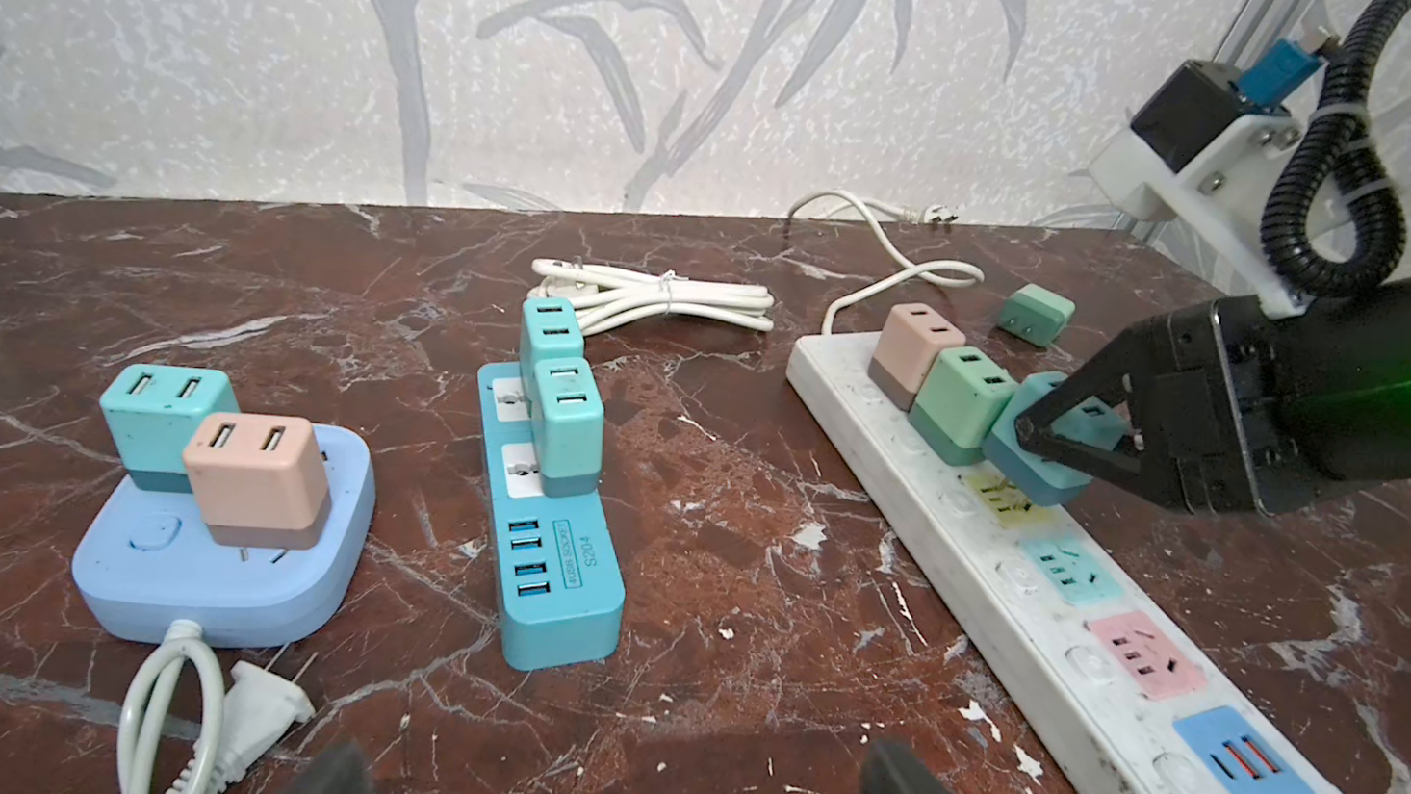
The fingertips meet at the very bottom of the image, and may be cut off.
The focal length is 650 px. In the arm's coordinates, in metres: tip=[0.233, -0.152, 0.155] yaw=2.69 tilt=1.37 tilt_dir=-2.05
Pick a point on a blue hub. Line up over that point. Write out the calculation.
Blue hub: pixel (224, 574)
Spot straight below the gripper: below the picture
Offset right in the picture ~ -0.133 m
Offset up in the picture ~ 0.120 m
Picture right, in the arm's axes = (cos(yaw), sin(yaw)) = (cos(2.69), sin(2.69)) = (-0.900, 0.436)
Picture up, in the arm's axes = (-sin(yaw), cos(yaw)) = (-0.436, -0.900)
Move = offset right * picture right + offset up * picture up = -0.133 * (-0.900, 0.436) + 0.120 * (-0.436, -0.900) = (0.067, -0.166) m
Target = tip + move = (0.233, -0.152) + (0.067, -0.166) = (0.300, -0.318) m
Length of the move = sqrt(0.067**2 + (-0.166)**2) = 0.179 m
Lined up before the move (within 0.02 m)? 0.179 >= 0.02, so no
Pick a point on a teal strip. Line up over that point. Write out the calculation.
Teal strip: pixel (558, 574)
Spot straight below the gripper: below the picture
Offset right in the picture ~ -0.004 m
Offset up in the picture ~ 0.130 m
Picture right, in the arm's axes = (cos(yaw), sin(yaw)) = (cos(2.69), sin(2.69)) = (-0.900, 0.436)
Picture up, in the arm's axes = (-sin(yaw), cos(yaw)) = (-0.436, -0.900)
Move = offset right * picture right + offset up * picture up = -0.004 * (-0.900, 0.436) + 0.130 * (-0.436, -0.900) = (-0.053, -0.119) m
Target = tip + move = (0.233, -0.152) + (-0.053, -0.119) = (0.180, -0.271) m
Length of the move = sqrt((-0.053)**2 + (-0.119)**2) = 0.130 m
Lined up before the move (within 0.02 m)? 0.130 >= 0.02, so no
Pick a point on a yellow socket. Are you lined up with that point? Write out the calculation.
Yellow socket: pixel (1004, 501)
Spot straight below the gripper: below the picture
Offset right in the picture ~ 0.221 m
Offset up in the picture ~ 0.191 m
Picture right, in the arm's axes = (cos(yaw), sin(yaw)) = (cos(2.69), sin(2.69)) = (-0.900, 0.436)
Picture up, in the arm's axes = (-sin(yaw), cos(yaw)) = (-0.436, -0.900)
Move = offset right * picture right + offset up * picture up = 0.221 * (-0.900, 0.436) + 0.191 * (-0.436, -0.900) = (-0.282, -0.076) m
Target = tip + move = (0.233, -0.152) + (-0.282, -0.076) = (-0.049, -0.228) m
Length of the move = sqrt((-0.282)**2 + (-0.076)**2) = 0.292 m
Lined up (within 0.02 m)? 0.292 >= 0.02, so no
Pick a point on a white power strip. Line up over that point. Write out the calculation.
White power strip: pixel (1124, 735)
Spot straight below the gripper: below the picture
Offset right in the picture ~ 0.212 m
Offset up in the picture ~ 0.077 m
Picture right, in the arm's axes = (cos(yaw), sin(yaw)) = (cos(2.69), sin(2.69)) = (-0.900, 0.436)
Picture up, in the arm's axes = (-sin(yaw), cos(yaw)) = (-0.436, -0.900)
Move = offset right * picture right + offset up * picture up = 0.212 * (-0.900, 0.436) + 0.077 * (-0.436, -0.900) = (-0.224, 0.023) m
Target = tip + move = (0.233, -0.152) + (-0.224, 0.023) = (0.009, -0.129) m
Length of the move = sqrt((-0.224)**2 + 0.023**2) = 0.225 m
Lined up before the move (within 0.02 m)? 0.225 >= 0.02, so no
